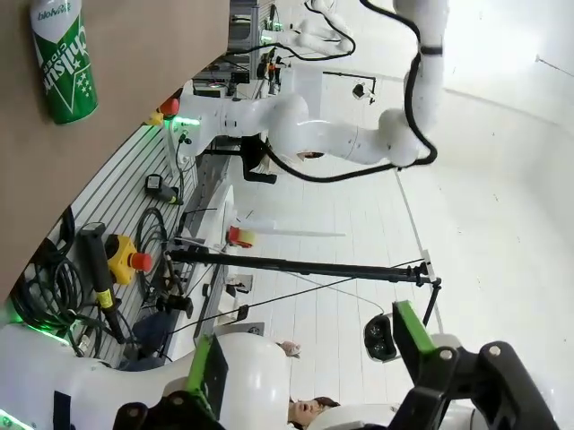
The camera sees the point at column 266, row 30 at a depth of 236.7cm.
Of the point at column 41, row 141 and the point at column 128, row 187, the lower depth value goes to the point at column 41, row 141.
The picture puts the point at column 49, row 359 at a depth of 30.6cm.
Comparing the point at column 457, row 44 with the point at column 529, row 391, the nearer to the camera is the point at column 529, row 391.
Going straight from the point at column 457, row 44 to the point at column 128, row 187 covers 415.5cm.
